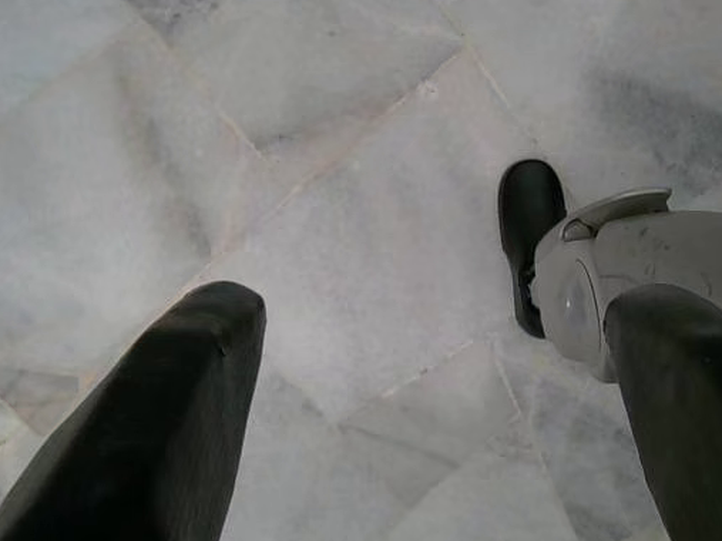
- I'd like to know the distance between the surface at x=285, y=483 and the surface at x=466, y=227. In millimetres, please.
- About 375 millimetres.
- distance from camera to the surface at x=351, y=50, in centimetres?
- Its depth is about 60 centimetres.
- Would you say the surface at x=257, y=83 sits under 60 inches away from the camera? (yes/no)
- Yes.
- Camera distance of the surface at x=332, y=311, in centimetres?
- Depth: 65 centimetres.
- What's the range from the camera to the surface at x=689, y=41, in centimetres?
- Roughly 56 centimetres.
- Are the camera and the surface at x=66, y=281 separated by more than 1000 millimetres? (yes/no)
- No.
